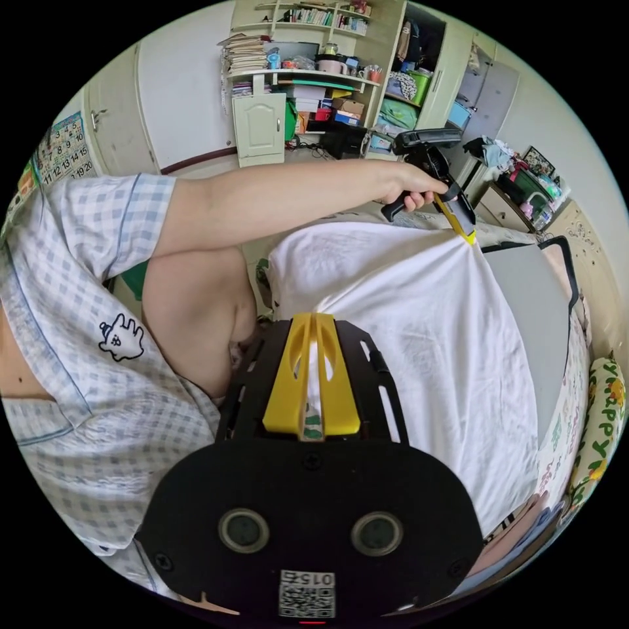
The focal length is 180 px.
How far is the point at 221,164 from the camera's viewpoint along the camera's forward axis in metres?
1.650

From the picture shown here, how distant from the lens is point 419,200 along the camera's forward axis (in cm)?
23.7
